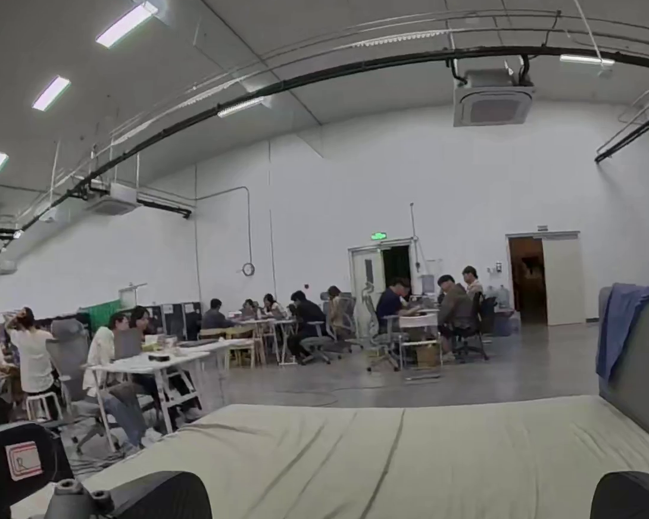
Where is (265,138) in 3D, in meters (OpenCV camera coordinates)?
(-1.698, -3.295, 9.013)

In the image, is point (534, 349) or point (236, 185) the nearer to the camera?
point (534, 349)

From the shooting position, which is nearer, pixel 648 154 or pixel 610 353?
pixel 610 353

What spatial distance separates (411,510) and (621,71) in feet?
26.75

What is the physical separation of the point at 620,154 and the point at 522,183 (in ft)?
9.01

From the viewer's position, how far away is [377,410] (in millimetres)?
1464

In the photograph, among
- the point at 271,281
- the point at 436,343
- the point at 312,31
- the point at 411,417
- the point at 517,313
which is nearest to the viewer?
the point at 411,417

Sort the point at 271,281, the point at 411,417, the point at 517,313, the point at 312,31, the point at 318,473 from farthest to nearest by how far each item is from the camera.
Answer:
the point at 271,281
the point at 517,313
the point at 312,31
the point at 411,417
the point at 318,473

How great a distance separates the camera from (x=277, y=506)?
2.499ft

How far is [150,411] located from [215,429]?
229.1 centimetres

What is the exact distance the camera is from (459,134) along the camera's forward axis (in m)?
7.21

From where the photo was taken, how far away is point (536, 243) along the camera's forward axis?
6.56 meters

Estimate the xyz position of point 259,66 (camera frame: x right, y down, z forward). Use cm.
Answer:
(-127.2, -341.3, 546.0)

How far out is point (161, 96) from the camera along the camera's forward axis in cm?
584.5

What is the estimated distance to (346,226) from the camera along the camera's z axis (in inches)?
313.14

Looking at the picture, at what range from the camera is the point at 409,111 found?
7.70 metres

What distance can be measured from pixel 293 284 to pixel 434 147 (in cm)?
465.9

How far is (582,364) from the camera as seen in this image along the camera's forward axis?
10.130 feet

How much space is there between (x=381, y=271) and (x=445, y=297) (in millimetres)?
3364

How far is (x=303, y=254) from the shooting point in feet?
27.16

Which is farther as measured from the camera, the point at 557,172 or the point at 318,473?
the point at 557,172

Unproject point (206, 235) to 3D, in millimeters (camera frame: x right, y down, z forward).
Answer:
(-3363, -735, 9419)

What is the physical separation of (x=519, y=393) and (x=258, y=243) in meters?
7.27
